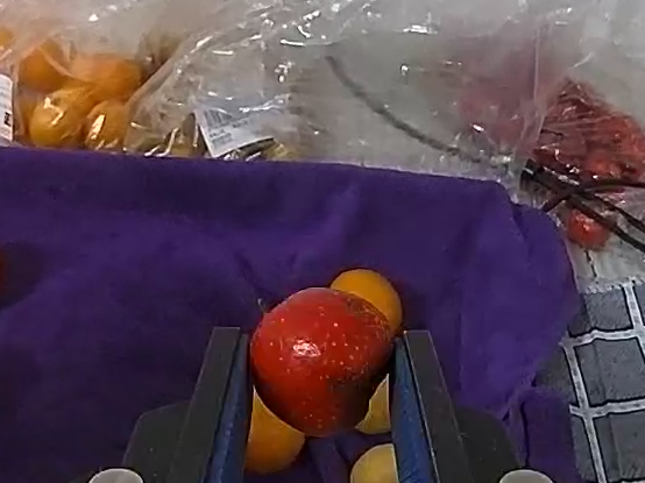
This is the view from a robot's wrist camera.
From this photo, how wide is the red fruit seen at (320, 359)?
The red fruit seen at (320, 359): about 2.1 centimetres.
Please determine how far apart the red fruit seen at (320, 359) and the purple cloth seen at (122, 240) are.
roughly 26.7 centimetres
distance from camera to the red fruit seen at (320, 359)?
10.7 centimetres.
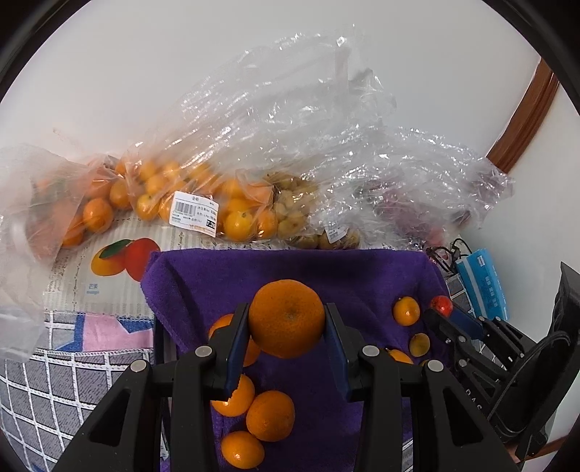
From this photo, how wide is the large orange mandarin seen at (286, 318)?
The large orange mandarin seen at (286, 318): about 3.7 centimetres.
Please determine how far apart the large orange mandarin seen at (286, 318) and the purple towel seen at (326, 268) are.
roughly 13.3 centimetres
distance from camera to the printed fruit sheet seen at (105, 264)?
17.4 centimetres.
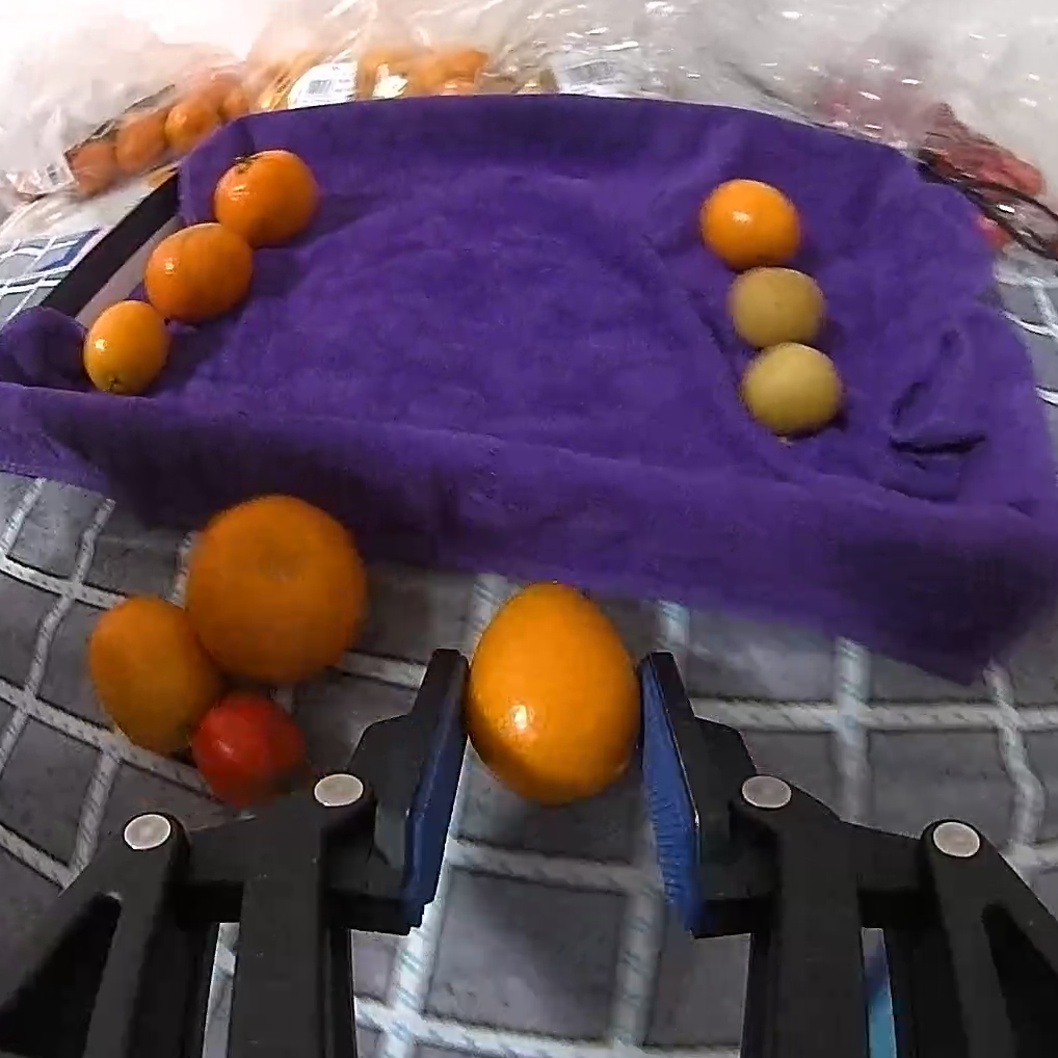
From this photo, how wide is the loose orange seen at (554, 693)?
The loose orange seen at (554, 693): about 2.9 centimetres.
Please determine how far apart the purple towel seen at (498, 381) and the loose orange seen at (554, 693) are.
roughly 10.6 centimetres
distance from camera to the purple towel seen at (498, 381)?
18.1 centimetres.
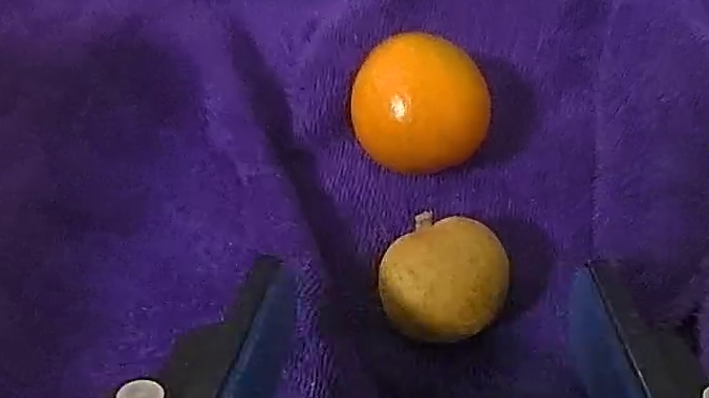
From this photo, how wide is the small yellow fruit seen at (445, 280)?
The small yellow fruit seen at (445, 280): about 2.8 centimetres.
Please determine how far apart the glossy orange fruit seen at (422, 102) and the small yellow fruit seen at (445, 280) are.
roughly 4.2 centimetres
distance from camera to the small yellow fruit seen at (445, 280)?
12.8 centimetres.
